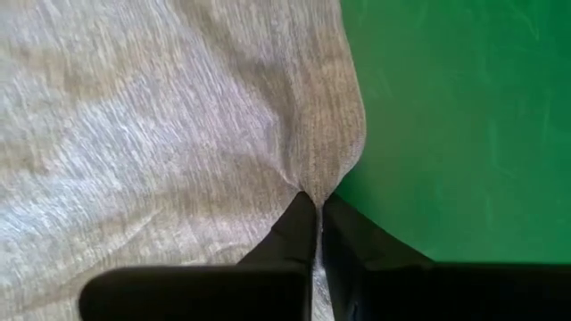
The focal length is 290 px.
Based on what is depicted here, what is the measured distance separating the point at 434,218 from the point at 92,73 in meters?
0.154

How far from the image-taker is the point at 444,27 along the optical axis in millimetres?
121

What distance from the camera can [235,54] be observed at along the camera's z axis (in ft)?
0.374

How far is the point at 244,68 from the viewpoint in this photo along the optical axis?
0.115 meters

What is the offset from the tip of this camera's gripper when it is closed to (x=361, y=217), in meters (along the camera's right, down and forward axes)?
(0.011, -0.003, -0.028)

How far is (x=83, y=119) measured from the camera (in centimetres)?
11.7

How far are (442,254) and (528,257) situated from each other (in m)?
0.034

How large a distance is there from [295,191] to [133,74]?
0.265 ft

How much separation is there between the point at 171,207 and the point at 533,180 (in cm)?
15.2

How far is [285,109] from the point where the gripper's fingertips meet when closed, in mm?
42

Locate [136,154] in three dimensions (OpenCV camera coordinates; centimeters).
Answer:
(-6.2, -0.3, 12.1)

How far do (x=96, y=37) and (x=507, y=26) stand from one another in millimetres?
167

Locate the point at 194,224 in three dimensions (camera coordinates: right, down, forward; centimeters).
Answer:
(-3.9, 2.7, 12.4)

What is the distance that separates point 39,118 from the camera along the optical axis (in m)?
0.118

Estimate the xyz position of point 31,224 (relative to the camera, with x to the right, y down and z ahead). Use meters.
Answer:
(-0.111, 0.027, 0.125)

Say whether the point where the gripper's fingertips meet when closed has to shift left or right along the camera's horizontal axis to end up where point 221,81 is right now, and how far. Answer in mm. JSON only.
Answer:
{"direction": "left", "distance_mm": 36}

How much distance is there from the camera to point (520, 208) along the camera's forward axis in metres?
0.119

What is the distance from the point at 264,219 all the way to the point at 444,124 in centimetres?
8.6

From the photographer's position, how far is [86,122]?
0.117 m

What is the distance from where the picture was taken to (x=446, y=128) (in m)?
0.122

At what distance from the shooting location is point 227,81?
0.381 ft
